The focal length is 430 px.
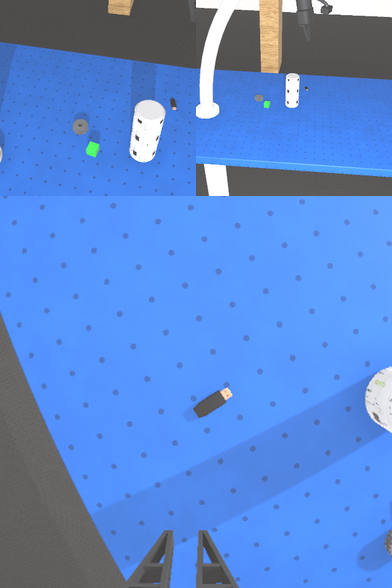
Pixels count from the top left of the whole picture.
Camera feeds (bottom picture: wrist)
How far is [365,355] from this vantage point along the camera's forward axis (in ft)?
1.12

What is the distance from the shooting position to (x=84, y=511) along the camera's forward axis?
120.1 centimetres

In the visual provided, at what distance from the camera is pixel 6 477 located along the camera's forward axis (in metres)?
1.20

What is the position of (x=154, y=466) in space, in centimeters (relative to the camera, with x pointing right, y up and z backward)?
(-3.6, -6.5, -36.7)

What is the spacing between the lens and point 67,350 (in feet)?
1.17

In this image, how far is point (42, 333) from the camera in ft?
1.16

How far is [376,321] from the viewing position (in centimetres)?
33.7

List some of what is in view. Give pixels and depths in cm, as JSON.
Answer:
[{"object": "plug", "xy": [212, 403], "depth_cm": 35.0}]

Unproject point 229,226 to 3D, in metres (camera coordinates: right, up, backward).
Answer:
(0.028, 0.136, -0.332)

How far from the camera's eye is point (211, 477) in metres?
0.37

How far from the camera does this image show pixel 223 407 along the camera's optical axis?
356 millimetres
